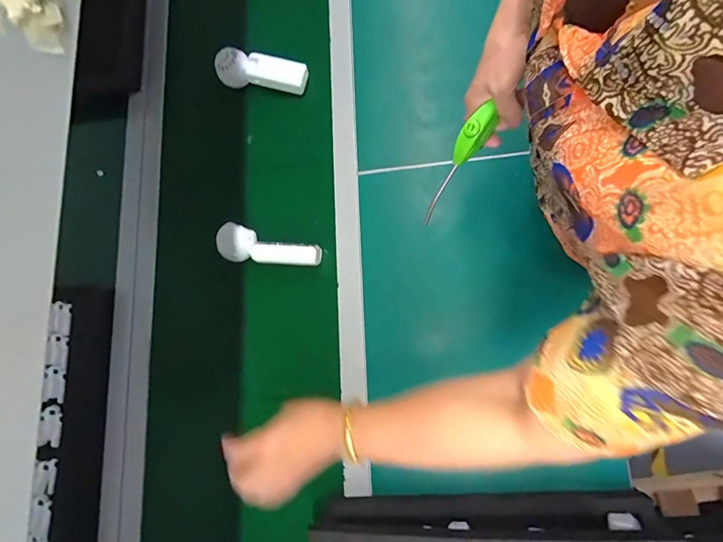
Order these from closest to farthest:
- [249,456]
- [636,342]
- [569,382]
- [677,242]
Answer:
[677,242]
[636,342]
[569,382]
[249,456]

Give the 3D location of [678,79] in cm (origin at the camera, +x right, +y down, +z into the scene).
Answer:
(13.4, -8.1, 15.2)

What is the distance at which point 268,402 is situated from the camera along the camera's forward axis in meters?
0.593

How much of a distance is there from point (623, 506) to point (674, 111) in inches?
20.02

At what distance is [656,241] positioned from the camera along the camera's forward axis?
0.495 ft

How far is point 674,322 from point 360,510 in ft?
1.665

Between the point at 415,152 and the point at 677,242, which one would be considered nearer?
the point at 677,242

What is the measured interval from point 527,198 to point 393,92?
0.306 m

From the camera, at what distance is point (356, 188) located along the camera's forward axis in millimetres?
615

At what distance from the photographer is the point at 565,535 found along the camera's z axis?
0.409 meters

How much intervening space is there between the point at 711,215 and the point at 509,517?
0.502 meters

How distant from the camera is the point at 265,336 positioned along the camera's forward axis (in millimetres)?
601

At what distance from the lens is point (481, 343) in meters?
0.570

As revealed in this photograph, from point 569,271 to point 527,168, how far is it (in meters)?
0.171

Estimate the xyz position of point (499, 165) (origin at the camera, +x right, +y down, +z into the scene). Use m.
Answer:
(0.221, -0.170, 0.577)

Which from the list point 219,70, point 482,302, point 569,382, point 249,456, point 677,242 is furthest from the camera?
point 219,70

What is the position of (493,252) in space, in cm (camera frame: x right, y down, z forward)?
(21.6, -3.1, 59.1)

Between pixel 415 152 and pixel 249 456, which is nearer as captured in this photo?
pixel 249 456

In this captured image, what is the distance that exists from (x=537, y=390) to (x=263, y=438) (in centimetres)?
27.1

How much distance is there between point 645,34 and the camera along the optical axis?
0.153m

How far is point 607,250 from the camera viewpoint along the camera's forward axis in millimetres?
194

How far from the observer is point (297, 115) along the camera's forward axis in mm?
659

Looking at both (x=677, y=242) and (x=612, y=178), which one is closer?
(x=677, y=242)
